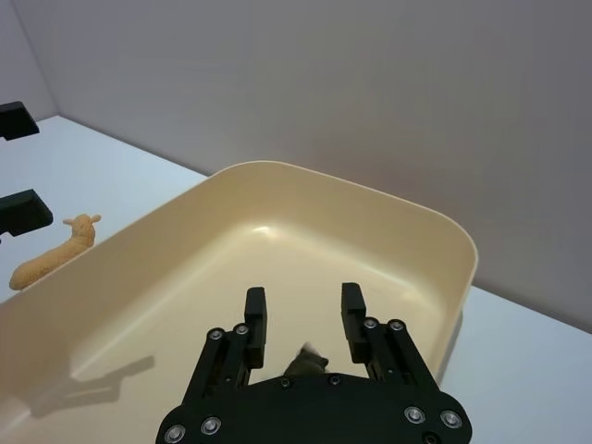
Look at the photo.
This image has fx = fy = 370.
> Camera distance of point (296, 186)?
368 mm.
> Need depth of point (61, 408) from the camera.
257 mm.
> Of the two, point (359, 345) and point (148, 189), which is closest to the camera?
Point (359, 345).
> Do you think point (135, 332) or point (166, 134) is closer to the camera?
Point (135, 332).
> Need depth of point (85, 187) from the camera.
494 mm.
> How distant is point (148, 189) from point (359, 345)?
421 mm.
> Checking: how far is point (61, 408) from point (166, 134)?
363 mm.
